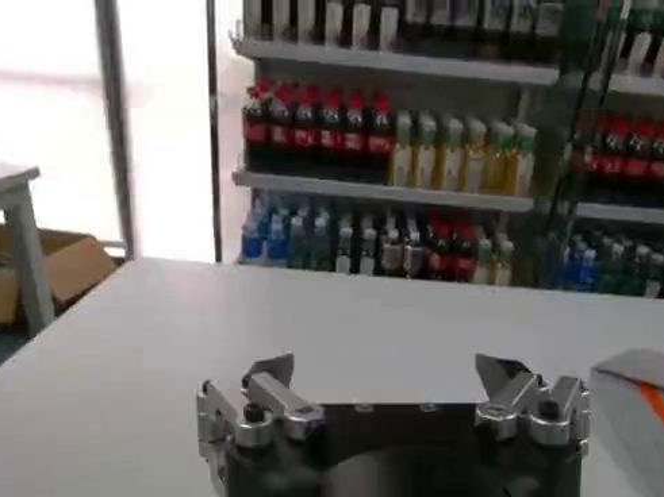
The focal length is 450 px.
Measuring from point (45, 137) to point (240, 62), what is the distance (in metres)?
1.012

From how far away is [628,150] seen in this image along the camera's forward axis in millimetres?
1252

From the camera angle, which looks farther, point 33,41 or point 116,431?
point 33,41

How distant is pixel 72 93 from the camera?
6.459ft

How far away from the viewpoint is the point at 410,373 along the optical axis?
40.6 centimetres

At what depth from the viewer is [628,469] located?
313mm

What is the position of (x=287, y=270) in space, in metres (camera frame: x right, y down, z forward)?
(-0.057, 0.029, 0.589)

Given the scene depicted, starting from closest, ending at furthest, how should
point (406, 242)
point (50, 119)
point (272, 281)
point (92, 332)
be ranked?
point (92, 332) < point (272, 281) < point (406, 242) < point (50, 119)

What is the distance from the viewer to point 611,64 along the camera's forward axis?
3.366ft

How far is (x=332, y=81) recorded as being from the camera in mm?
1542

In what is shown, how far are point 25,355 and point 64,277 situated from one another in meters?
1.613

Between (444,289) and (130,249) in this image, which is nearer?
(444,289)

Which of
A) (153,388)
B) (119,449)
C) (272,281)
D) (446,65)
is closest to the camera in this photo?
(119,449)

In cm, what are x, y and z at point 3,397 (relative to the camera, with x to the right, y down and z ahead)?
(-24.9, 11.4, 35.2)

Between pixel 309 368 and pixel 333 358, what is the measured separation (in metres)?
0.027

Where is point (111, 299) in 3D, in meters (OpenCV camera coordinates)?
(-0.237, 0.055, 0.496)

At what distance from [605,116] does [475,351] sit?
1.322 m

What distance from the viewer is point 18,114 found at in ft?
6.644

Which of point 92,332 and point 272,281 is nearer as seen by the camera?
point 92,332

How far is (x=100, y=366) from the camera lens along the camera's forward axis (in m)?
0.393

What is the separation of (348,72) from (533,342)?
1281 millimetres

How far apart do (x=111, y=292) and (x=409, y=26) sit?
1.063m

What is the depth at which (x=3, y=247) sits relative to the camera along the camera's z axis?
2.107 meters
